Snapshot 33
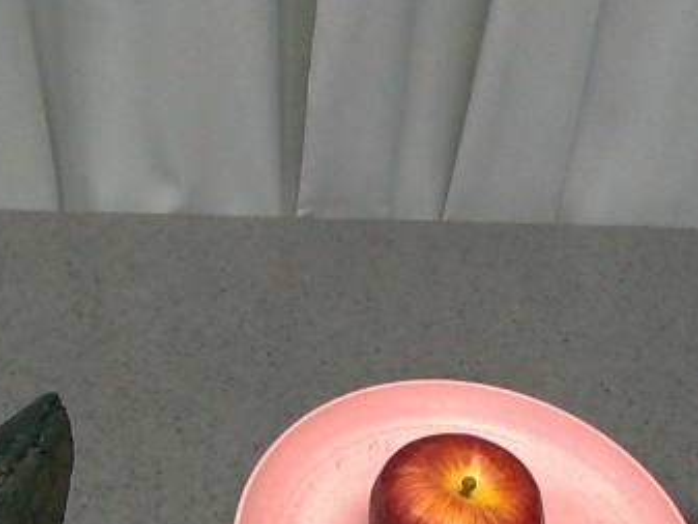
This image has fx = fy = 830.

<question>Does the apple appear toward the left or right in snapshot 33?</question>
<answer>Right</answer>
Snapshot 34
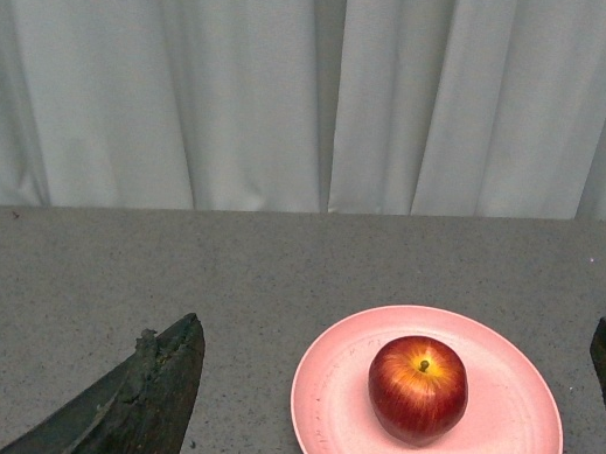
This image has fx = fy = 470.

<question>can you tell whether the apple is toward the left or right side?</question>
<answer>Right</answer>
